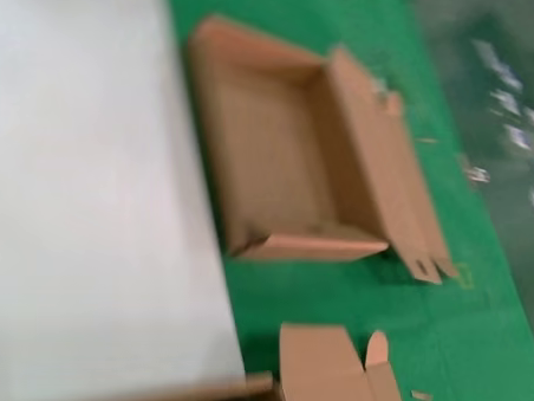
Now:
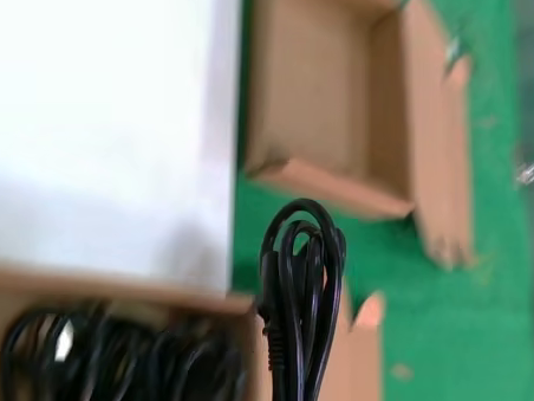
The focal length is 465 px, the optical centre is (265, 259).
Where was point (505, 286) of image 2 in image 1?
[489, 286]
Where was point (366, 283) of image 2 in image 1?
[365, 324]
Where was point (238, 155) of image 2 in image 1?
[219, 242]
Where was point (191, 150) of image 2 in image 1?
[177, 249]
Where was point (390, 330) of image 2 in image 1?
[398, 360]
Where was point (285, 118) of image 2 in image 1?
[251, 193]
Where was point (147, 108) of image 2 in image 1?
[127, 222]
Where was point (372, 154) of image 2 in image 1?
[337, 201]
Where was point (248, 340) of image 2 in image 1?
out of view
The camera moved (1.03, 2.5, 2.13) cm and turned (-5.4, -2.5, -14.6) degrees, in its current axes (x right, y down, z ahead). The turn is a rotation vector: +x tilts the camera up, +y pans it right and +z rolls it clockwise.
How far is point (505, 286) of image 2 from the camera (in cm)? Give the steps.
In image 1: (489, 286)
Lens distortion: small
Corrected for the turn = (489, 286) rotated by (5.4, 2.5, 14.6) degrees = (504, 302)
Parallax in y = 302 - 286 = 16 px
Pixels from centre = 302 - 259 = 43 px
Depth = (focal length * move down - pixels from centre * move ahead) / parallax = (465 * 2.5 - 43 * 2.13) / 16 = (1162.5 - 91.59) / 16 = 1070.91 / 16 = 66.9 cm
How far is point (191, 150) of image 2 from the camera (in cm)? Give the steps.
In image 1: (177, 249)
Lens distortion: small
Corrected for the turn = (177, 249) rotated by (5.4, 2.5, 14.6) degrees = (208, 186)
Parallax in y = 186 - 150 = 36 px
Pixels from centre = 186 - 259 = -73 px
Depth = (focal length * move down - pixels from centre * move ahead) / parallax = (465 * 2.5 - (-73) * 2.13) / 36 = (1162.5 - (-155.49)) / 36 = 1317.99 / 36 = 36.6 cm
